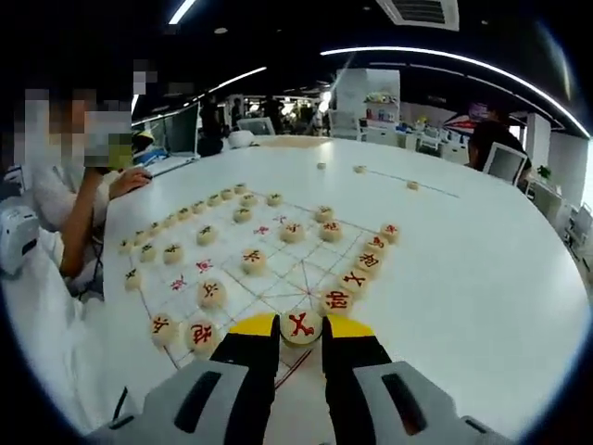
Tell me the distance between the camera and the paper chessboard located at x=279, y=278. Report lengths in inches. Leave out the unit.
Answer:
7.1
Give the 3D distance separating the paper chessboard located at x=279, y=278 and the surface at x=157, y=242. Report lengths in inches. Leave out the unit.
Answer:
7.7
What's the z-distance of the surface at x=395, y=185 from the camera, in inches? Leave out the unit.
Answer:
15.3
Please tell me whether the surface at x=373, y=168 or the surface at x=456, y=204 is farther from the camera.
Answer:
surface at x=373, y=168
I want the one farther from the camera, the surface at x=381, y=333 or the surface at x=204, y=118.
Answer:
surface at x=204, y=118
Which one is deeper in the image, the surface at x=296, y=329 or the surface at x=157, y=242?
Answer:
surface at x=157, y=242
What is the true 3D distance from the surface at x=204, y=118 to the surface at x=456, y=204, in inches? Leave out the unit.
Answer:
165.8
